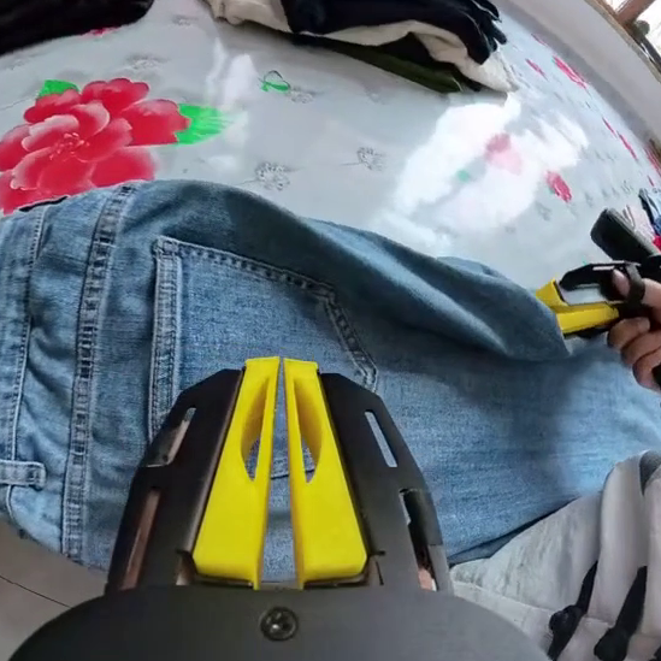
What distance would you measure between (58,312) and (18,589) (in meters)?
1.253

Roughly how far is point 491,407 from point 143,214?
1.181ft

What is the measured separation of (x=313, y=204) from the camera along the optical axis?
0.341 meters

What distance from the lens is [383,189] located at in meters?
0.382

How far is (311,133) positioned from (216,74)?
0.509 ft

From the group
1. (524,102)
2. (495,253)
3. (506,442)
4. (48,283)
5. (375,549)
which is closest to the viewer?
(375,549)

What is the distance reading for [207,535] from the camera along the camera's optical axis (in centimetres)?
6.0

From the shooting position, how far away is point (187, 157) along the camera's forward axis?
30.6 cm

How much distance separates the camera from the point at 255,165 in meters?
0.331

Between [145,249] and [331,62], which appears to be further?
[331,62]

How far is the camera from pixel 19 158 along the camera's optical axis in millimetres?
239

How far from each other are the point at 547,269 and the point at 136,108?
58.0 centimetres

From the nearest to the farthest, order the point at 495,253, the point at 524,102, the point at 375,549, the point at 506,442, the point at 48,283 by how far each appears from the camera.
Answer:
the point at 375,549
the point at 48,283
the point at 506,442
the point at 495,253
the point at 524,102

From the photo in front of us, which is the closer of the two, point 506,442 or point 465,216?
point 506,442

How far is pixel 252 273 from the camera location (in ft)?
0.780

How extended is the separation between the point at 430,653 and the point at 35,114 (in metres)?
0.524

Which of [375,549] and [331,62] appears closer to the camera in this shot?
[375,549]

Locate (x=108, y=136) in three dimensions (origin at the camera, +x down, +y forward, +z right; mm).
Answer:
(-216, 282, -228)

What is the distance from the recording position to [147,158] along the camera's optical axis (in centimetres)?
29.1

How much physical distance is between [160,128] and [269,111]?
0.130 m

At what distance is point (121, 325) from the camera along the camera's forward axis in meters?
0.192

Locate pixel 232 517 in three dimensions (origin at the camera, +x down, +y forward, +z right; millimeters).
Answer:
(40, 64, -21)

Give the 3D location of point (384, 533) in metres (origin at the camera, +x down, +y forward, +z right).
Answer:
(0.043, 0.065, 0.013)
